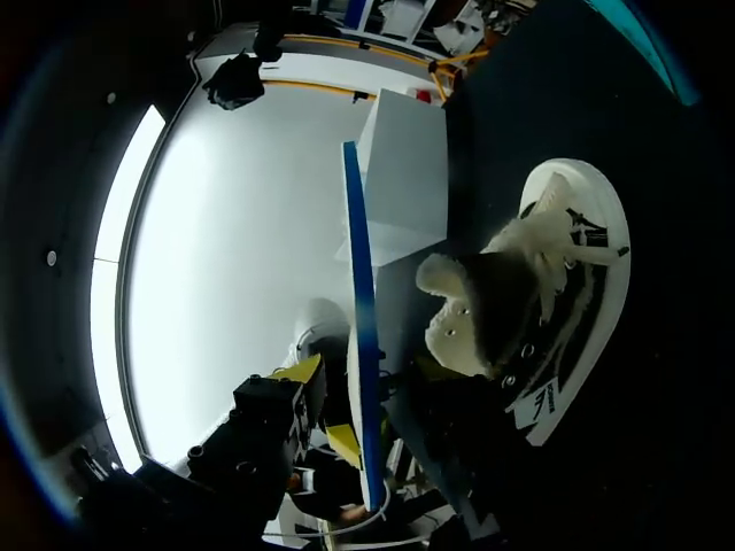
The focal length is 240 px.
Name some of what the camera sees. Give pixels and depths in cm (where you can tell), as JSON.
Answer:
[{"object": "shoe", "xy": [541, 299], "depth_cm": 10.1}, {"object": "insole", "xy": [357, 321]}]

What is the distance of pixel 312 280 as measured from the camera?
1555mm

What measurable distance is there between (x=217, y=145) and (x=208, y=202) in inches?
19.31

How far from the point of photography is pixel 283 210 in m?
1.515

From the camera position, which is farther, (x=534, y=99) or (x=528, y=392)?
(x=534, y=99)

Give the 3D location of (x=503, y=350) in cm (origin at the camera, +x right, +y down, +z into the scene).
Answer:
(6.3, 3.6, 9.7)

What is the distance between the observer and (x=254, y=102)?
144.7 cm

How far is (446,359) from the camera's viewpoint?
6.49 inches

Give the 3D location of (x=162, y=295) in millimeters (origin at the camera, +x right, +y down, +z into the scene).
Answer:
(-1526, 169, 1298)

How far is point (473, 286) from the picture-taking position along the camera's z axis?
0.097 meters

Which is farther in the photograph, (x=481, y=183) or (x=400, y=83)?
(x=400, y=83)

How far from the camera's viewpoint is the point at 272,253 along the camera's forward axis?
59.26 inches

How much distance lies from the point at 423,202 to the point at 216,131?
1.981m

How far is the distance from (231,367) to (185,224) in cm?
108.2

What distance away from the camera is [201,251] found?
139.6 cm

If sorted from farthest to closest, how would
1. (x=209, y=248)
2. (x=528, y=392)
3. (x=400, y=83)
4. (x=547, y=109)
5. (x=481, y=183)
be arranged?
(x=400, y=83) → (x=209, y=248) → (x=481, y=183) → (x=547, y=109) → (x=528, y=392)

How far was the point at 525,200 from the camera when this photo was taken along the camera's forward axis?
5.74 inches

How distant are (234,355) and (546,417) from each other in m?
1.723
